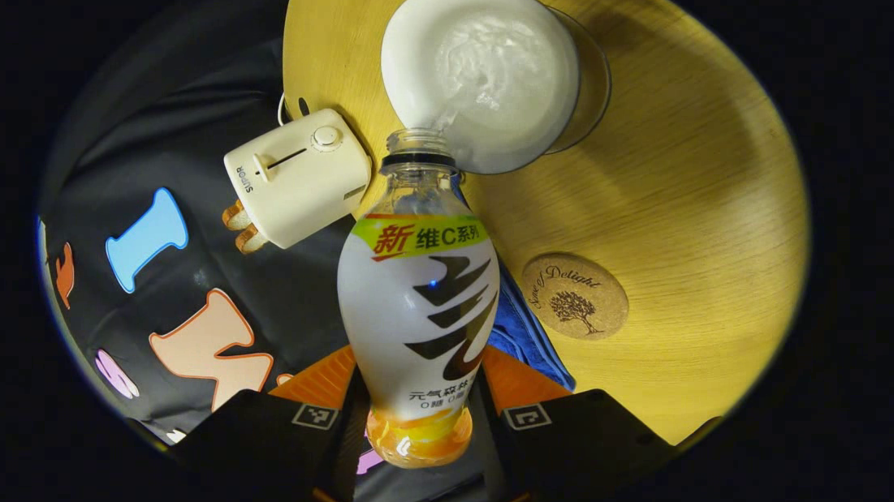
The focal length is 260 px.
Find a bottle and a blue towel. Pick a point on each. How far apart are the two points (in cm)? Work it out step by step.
Bottle: pixel (419, 278), depth ≈ 7.3 cm
Blue towel: pixel (520, 341), depth ≈ 23.4 cm
Offset in the image plane ≈ 14.9 cm
Depth offset = 23.4 - 7.3 = 16.1 cm
Total distance = √(offset in the image plane² + depth offset²) = √(14.9² + 16.1²) = 21.9 cm
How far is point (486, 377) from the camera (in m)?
0.094
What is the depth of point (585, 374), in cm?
20.2
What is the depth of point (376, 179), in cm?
31.4
